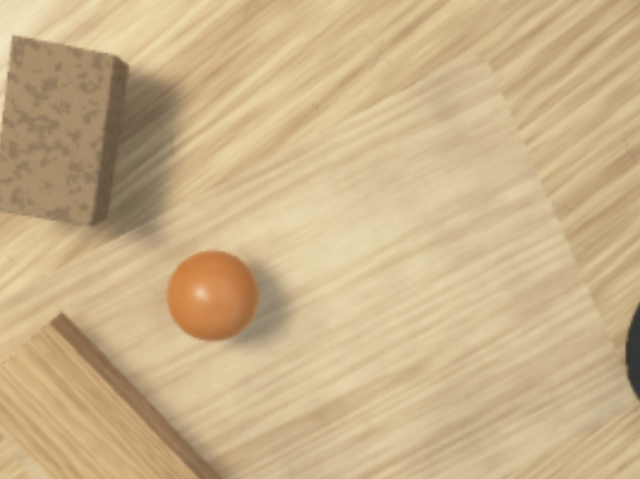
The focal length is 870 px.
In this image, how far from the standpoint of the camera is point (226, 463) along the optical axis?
17.14 inches

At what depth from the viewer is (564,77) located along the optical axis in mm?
434

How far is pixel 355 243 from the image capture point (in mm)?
431

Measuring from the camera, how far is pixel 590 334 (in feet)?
1.47

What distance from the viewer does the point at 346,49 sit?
0.42 m

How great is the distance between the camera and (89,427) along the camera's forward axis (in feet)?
1.30

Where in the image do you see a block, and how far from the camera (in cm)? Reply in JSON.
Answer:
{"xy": [109, 449], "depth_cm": 39.8}

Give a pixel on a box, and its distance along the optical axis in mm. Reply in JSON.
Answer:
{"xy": [58, 132], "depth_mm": 365}

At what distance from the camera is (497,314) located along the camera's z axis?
0.44m

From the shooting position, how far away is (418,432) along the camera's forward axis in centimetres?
44.4

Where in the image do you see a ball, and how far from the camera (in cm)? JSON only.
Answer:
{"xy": [212, 295], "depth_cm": 38.4}
